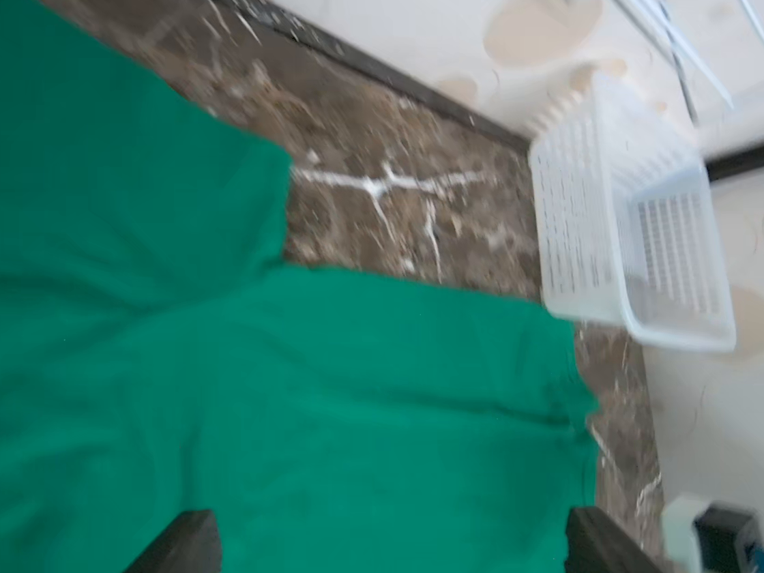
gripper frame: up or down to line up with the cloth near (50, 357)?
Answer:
For pointing at the cloth near (50, 357), the required vertical shift in the gripper's frame is down.
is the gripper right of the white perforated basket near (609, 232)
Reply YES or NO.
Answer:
NO
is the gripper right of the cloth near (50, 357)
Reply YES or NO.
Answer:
YES
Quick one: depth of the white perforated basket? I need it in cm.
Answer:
Relative to the camera, the white perforated basket sits at a depth of 42.0cm.
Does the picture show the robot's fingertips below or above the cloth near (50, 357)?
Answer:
In the picture, the robot's fingertips are below the cloth near (50, 357).
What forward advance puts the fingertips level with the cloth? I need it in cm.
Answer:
Moving straight along its axis, the tool tip reaches the level of the cloth after 11.4cm.
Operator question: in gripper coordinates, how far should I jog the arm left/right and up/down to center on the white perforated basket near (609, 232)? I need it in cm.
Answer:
The in-plane displacement from the gripper axis to the white perforated basket near (609, 232) amounts to 20.3cm to the right and 7.3cm down.
